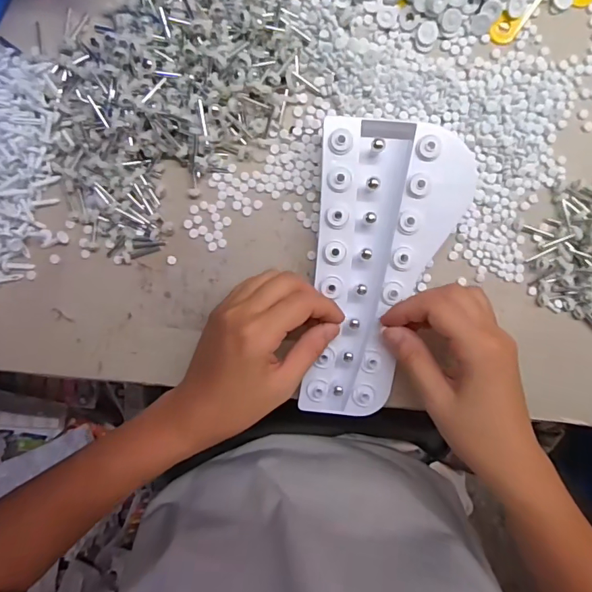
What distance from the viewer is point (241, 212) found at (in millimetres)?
373

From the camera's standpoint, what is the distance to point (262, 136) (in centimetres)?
36.3

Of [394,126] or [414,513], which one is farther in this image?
[414,513]

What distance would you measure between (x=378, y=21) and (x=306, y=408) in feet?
1.03

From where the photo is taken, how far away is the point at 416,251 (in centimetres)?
34.0

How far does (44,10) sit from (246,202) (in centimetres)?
21.8

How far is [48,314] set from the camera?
38.4 cm

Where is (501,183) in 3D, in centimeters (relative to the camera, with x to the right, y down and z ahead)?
(17.0, -9.3, 36.6)

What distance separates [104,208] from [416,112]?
0.27 metres

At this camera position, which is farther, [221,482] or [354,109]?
[221,482]

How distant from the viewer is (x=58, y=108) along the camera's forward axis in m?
0.36

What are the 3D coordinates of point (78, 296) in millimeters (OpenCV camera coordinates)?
(-187, 0, 382)

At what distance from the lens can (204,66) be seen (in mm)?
345

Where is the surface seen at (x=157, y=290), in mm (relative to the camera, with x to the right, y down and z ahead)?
(-119, -5, 380)

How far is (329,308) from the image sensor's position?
0.32m

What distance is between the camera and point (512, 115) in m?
0.36

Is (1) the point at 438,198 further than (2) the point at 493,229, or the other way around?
(2) the point at 493,229

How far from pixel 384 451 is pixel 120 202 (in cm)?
33.4

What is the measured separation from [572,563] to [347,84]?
0.39m

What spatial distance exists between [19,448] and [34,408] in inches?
6.46

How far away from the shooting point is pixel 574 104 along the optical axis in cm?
36.1
